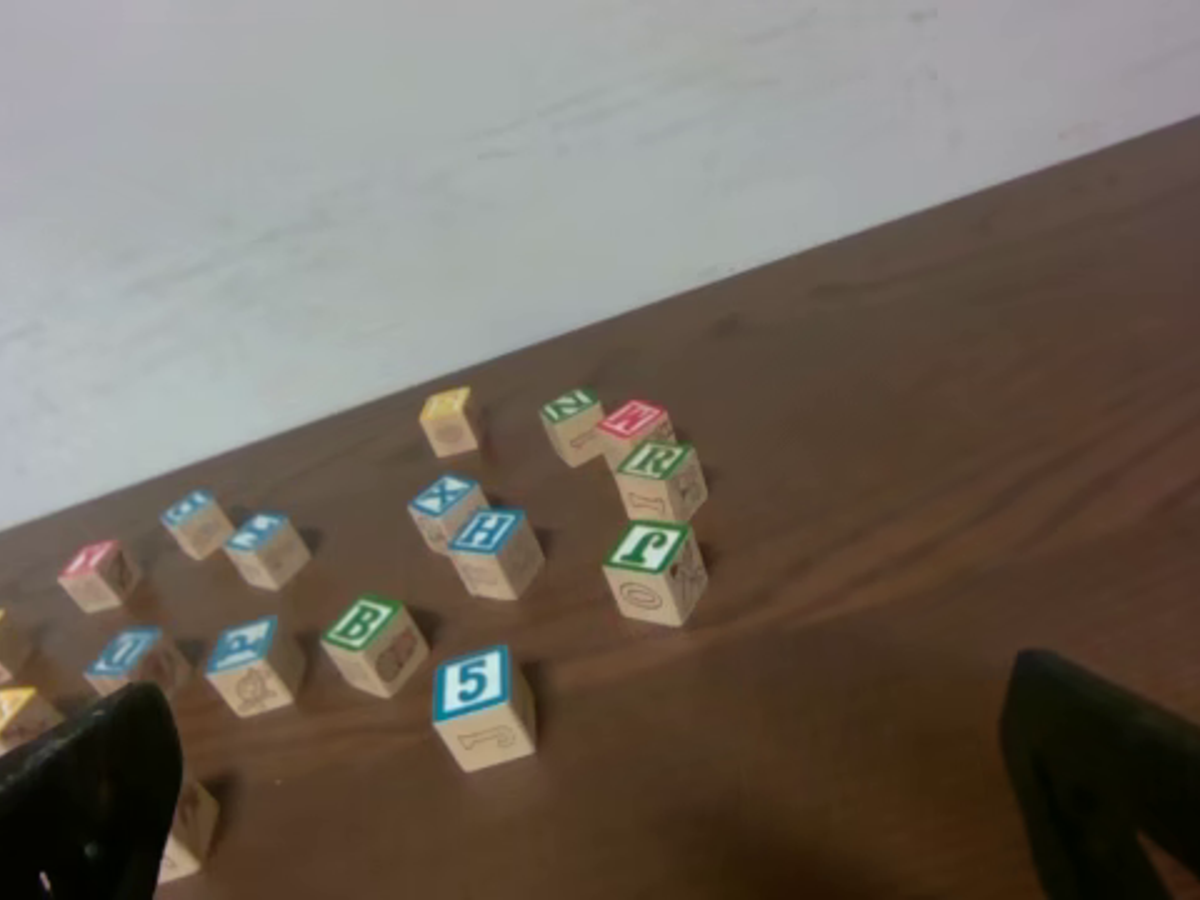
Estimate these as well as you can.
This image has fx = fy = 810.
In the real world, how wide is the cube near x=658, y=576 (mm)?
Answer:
43 mm
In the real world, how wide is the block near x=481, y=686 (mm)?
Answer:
38 mm
